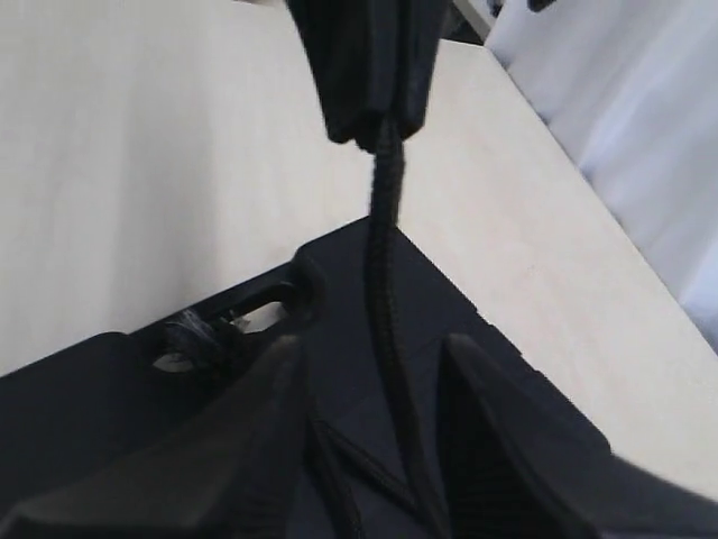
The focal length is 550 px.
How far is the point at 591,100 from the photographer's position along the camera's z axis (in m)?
0.653

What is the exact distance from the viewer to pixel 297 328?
1.017 feet

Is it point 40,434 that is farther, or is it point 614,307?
point 614,307

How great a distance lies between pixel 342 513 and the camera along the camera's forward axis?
24.9 centimetres

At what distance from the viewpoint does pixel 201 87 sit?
1.777 feet

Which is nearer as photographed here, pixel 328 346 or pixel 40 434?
pixel 40 434

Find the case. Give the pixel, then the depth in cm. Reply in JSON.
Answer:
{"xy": [338, 271], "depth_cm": 34.7}

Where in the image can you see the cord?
(387, 292)

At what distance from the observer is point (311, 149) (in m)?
0.530

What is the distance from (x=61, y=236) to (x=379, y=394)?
0.239 m

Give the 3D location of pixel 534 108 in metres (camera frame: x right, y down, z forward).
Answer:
(0.239, -0.187, 0.753)

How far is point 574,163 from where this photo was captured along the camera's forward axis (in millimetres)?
676

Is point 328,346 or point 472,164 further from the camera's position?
point 472,164

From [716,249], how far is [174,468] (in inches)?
22.74

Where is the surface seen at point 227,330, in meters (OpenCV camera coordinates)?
(-0.067, 0.043, 0.284)

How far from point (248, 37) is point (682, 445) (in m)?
0.581

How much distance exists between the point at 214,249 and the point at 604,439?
282mm

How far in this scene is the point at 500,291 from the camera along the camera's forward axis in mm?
477

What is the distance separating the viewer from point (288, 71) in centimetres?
61.6
